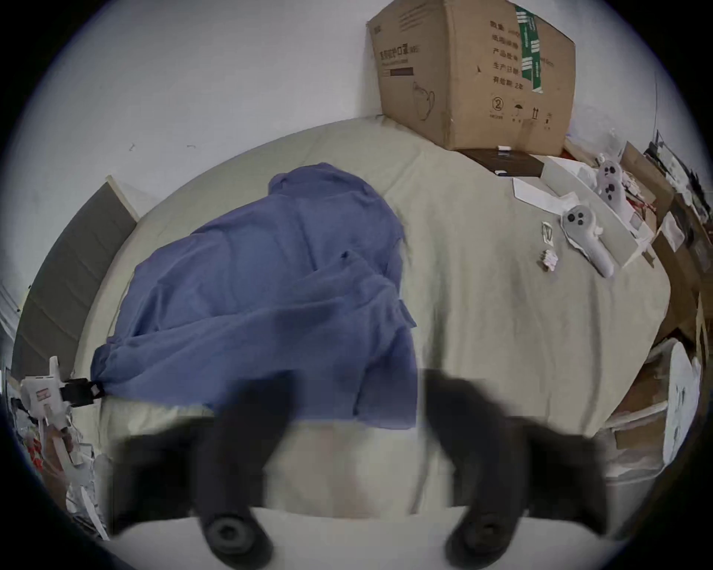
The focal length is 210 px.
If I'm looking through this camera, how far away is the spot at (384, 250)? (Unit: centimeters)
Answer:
24.1
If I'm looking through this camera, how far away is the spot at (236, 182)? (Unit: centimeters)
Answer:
50.9
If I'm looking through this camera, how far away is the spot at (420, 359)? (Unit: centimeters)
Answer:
17.1
